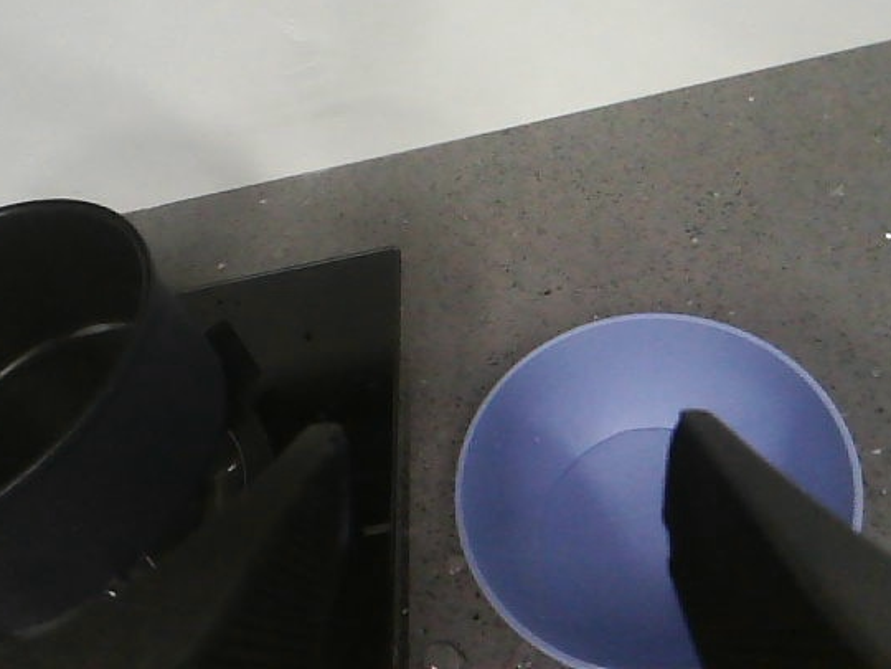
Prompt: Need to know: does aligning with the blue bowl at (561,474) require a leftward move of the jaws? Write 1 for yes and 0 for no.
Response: 0

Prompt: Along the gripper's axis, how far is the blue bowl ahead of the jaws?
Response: 0.212 meters

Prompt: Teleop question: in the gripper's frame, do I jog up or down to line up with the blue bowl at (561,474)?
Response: down

